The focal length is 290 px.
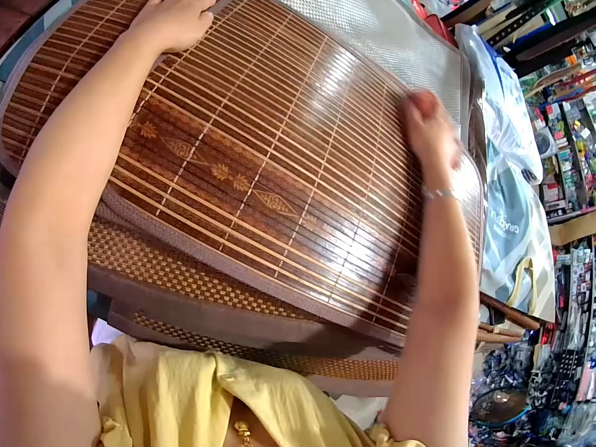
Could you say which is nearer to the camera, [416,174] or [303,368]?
[303,368]

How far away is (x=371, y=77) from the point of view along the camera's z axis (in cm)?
42.8

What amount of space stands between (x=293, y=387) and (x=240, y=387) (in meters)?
0.056

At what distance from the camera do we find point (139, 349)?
29.1cm

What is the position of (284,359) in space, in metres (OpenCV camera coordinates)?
(-0.014, 0.180, 0.357)

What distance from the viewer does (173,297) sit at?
0.914 feet

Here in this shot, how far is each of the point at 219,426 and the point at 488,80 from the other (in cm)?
90.7

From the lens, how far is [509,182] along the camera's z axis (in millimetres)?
643

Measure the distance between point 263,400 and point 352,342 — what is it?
154 mm

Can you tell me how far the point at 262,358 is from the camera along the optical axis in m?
0.350

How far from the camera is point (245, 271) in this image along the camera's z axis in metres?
0.273

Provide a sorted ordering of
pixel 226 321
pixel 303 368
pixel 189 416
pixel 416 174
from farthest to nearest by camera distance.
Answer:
pixel 416 174
pixel 303 368
pixel 226 321
pixel 189 416

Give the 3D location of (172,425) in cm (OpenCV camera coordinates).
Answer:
(-9.4, 16.5, 17.7)

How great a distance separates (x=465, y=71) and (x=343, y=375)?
2.494 ft

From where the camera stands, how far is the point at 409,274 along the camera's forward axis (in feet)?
1.196

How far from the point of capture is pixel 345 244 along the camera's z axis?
0.324 m

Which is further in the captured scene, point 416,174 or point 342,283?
point 416,174

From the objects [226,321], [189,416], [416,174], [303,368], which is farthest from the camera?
[416,174]

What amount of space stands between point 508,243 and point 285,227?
25.14 inches

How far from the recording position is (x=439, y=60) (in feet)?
1.911

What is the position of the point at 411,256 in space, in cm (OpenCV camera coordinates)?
(15.1, 4.5, 36.8)

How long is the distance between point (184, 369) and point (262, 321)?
0.342 ft
